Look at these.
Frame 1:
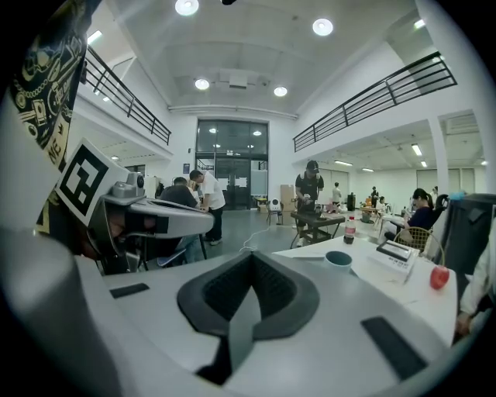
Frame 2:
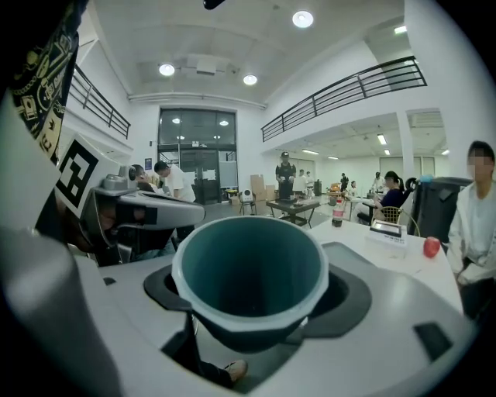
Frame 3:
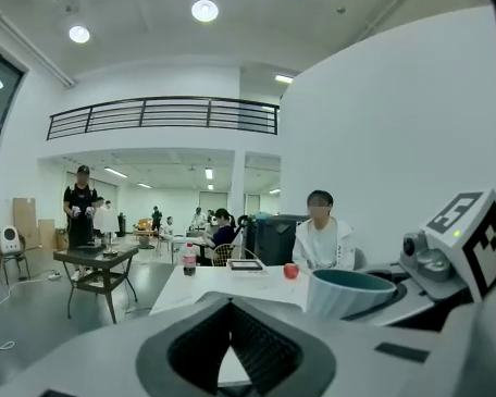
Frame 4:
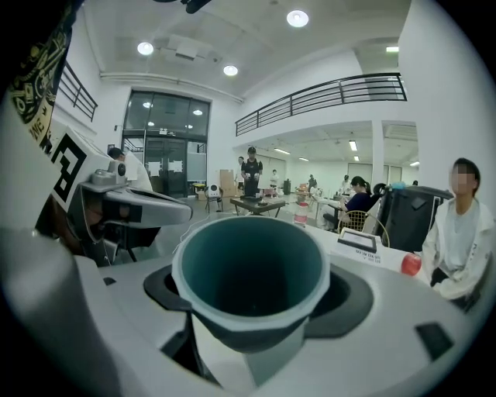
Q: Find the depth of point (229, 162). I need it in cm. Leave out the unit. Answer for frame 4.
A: 537
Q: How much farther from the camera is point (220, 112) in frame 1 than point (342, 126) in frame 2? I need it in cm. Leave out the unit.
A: 250
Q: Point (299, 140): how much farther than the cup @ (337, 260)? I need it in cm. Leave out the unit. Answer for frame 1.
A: 473
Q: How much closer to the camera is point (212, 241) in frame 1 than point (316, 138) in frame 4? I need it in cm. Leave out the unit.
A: 129
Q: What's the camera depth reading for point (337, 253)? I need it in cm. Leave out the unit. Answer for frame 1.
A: 28
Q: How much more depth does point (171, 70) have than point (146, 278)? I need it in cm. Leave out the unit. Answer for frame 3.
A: 121
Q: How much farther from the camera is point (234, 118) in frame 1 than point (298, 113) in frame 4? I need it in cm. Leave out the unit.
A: 227
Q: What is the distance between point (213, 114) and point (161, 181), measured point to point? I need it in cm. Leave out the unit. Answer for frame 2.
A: 371
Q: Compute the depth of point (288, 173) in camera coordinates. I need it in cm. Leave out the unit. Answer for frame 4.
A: 686
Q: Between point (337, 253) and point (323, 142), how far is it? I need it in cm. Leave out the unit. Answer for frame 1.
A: 432
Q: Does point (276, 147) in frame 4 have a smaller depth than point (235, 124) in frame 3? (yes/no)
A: no
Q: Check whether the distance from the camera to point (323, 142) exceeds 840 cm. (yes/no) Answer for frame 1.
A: no
